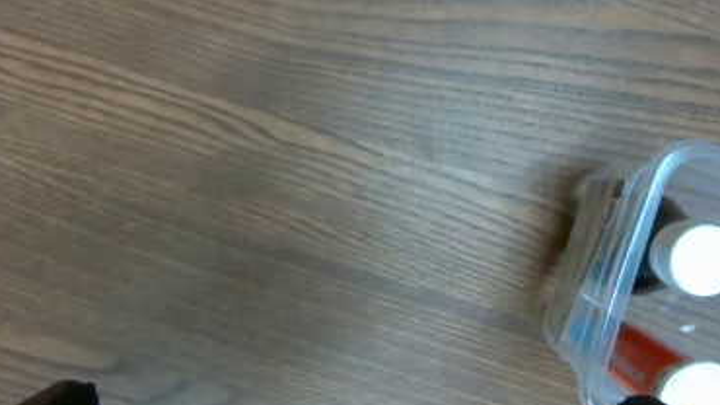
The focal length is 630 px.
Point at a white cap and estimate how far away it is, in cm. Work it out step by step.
Position in the image: (695, 252)
Edge pixels: (682, 291), (708, 224)
Apparent size = sqrt((708 - 682)**2 + (291 - 224)**2) = 72 px
Physical size ~ 2.9 cm
Depth = focal length * physical size / apparent size = 630 * 2.9 / 72 = 25.4 cm
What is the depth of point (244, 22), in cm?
36.1
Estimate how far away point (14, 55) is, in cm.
35.7
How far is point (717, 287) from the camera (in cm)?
25.9
